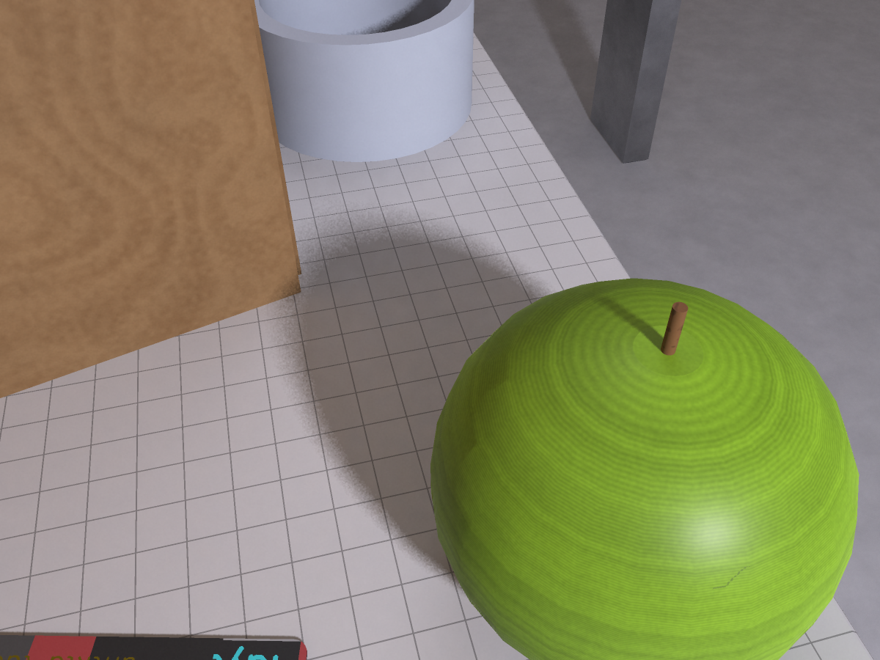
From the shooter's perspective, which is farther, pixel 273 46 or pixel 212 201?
pixel 273 46

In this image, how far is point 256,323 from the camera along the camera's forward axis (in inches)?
9.88

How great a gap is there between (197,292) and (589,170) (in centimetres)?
137.7

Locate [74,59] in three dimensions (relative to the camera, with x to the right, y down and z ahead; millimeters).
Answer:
(-83, -62, 182)

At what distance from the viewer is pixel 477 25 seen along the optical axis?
6.501 ft

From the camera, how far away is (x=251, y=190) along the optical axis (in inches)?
8.95

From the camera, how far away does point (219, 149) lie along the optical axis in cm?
21.4

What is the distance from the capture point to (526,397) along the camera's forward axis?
0.139 metres

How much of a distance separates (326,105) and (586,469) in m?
0.210

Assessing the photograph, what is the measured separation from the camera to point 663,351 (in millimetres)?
137

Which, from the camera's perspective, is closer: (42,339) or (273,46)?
(42,339)

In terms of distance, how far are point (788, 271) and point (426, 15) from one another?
114.3 centimetres

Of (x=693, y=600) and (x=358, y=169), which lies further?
(x=358, y=169)

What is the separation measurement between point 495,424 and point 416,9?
0.261m

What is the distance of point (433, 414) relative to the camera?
22.5 centimetres

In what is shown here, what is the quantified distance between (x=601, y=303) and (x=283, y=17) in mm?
246

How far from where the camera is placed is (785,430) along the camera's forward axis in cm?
13.1

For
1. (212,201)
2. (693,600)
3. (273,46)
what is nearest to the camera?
(693,600)

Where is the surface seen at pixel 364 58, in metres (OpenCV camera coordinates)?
(-0.027, -0.096, 0.284)

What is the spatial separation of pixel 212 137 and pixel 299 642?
0.128m

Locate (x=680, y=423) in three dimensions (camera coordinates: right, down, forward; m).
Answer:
(0.039, 0.015, 0.129)

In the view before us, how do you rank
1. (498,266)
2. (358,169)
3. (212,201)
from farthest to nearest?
(358,169), (498,266), (212,201)

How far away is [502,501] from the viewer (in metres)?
0.135
